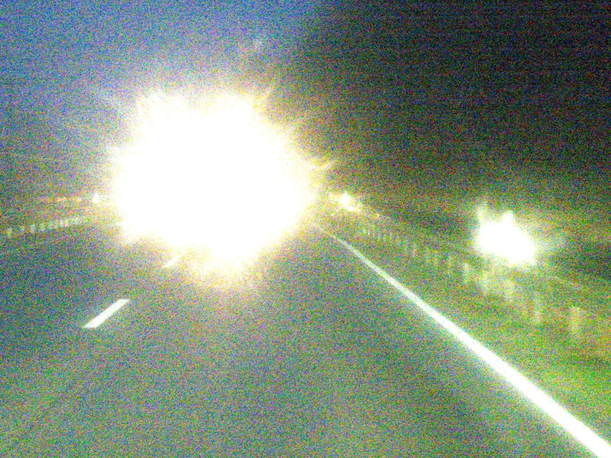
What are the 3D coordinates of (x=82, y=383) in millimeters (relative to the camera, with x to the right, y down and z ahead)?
(-1614, 1111, 11793)

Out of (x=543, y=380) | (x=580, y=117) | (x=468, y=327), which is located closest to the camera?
(x=543, y=380)

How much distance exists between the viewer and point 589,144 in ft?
98.5

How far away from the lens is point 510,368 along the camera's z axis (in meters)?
13.2

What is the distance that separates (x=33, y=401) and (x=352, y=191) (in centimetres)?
4791

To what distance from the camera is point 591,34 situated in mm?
30086

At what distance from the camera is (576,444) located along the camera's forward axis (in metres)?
9.78

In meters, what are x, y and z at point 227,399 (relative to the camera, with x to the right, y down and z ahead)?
(-0.52, 1.13, 10.90)

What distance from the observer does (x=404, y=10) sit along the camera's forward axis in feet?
189

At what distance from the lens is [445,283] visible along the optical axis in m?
22.7

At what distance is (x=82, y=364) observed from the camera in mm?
13084

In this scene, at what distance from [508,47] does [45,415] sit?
36053mm

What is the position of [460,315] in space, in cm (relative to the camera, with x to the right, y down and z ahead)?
(171, 95, 1803)

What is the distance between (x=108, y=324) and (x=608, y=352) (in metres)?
5.62

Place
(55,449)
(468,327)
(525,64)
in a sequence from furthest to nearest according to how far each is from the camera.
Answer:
(525,64), (468,327), (55,449)

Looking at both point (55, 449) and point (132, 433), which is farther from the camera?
point (132, 433)

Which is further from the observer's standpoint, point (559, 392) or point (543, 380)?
point (543, 380)

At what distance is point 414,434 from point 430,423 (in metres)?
0.51

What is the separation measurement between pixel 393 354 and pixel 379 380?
1758mm

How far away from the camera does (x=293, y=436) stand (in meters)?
9.40

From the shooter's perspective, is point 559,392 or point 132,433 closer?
point 132,433

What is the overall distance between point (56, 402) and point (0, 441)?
1916mm

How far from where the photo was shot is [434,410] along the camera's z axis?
1052cm
